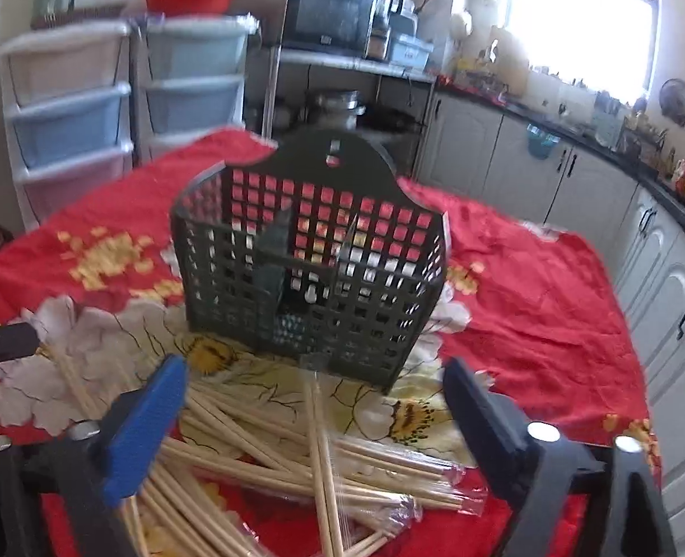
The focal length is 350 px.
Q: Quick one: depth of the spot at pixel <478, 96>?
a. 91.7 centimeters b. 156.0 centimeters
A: b
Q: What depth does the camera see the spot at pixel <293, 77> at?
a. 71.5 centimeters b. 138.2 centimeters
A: b
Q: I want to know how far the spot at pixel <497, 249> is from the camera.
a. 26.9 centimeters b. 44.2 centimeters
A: b
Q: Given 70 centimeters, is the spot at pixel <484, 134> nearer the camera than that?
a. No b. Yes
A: a
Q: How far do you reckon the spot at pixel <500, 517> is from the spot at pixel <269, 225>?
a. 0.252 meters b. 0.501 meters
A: a
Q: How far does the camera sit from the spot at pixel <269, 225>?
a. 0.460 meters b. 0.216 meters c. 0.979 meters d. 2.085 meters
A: b
